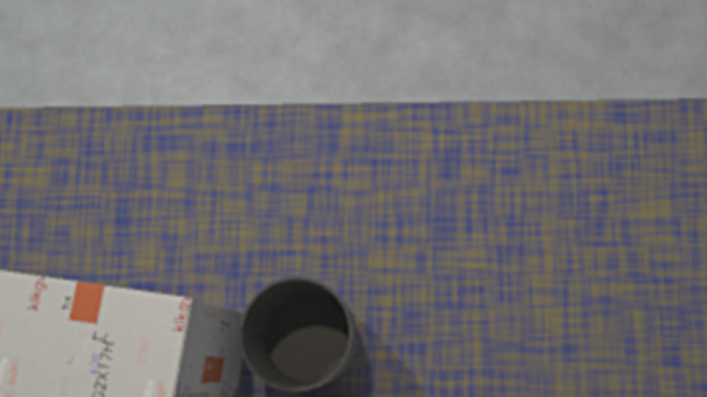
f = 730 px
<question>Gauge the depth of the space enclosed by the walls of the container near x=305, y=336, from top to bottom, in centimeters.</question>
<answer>4.1</answer>
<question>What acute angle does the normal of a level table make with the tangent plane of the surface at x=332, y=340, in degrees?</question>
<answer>90</answer>
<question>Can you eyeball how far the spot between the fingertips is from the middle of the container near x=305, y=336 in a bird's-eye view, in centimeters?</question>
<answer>10.0</answer>
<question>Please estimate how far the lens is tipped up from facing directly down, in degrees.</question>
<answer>15</answer>
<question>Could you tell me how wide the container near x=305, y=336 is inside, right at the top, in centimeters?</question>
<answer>5.4</answer>
